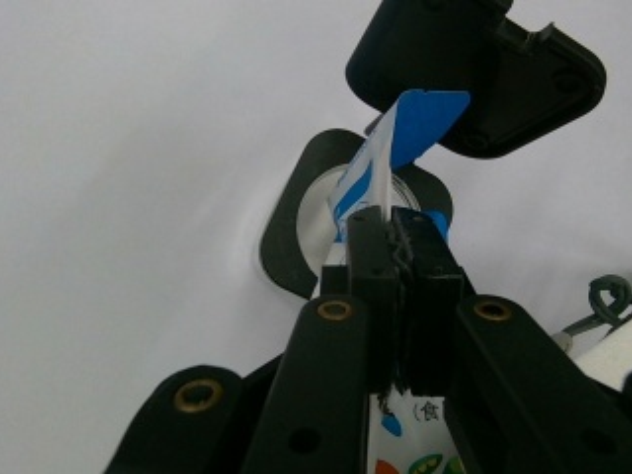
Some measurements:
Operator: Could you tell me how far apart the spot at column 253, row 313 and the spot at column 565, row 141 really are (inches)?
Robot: Approx. 9.9 inches
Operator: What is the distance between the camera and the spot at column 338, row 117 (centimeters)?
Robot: Approx. 27.0 centimeters
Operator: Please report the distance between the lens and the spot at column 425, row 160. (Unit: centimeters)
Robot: Approx. 27.9 centimeters
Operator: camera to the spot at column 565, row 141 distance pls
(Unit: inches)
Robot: Approx. 11.9 inches
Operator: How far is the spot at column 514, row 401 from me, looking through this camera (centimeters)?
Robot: Approx. 5.5 centimeters
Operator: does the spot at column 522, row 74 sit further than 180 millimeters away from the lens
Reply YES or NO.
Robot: NO
